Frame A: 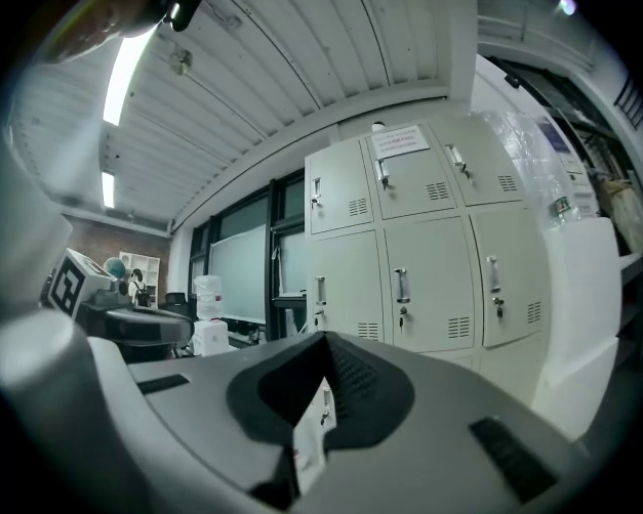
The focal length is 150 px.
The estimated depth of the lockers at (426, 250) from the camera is 434 mm.
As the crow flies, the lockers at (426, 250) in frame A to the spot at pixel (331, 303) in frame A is 373 mm.
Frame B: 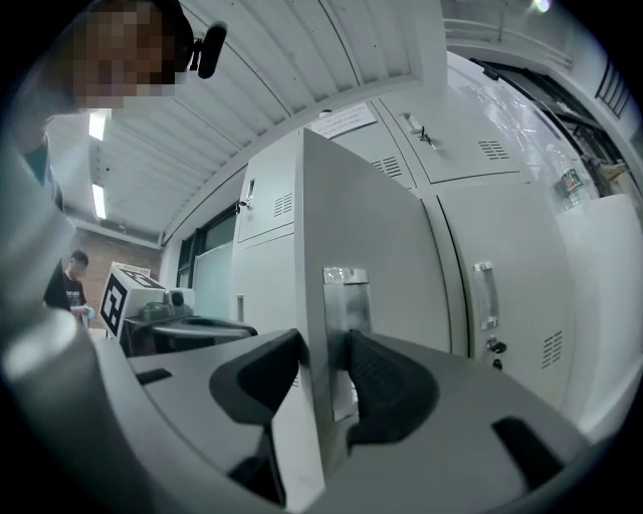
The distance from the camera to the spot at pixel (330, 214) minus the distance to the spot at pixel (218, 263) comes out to -1918 mm.
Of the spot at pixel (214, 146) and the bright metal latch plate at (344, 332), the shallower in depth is the bright metal latch plate at (344, 332).
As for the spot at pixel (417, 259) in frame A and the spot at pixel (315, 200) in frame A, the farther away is the spot at pixel (315, 200) in frame A.
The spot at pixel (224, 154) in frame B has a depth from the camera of 1514 mm.
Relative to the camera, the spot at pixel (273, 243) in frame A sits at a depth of 1765 mm.
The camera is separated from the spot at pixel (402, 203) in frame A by 489 mm.
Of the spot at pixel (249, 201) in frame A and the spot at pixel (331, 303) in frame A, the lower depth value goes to the spot at pixel (331, 303) in frame A.
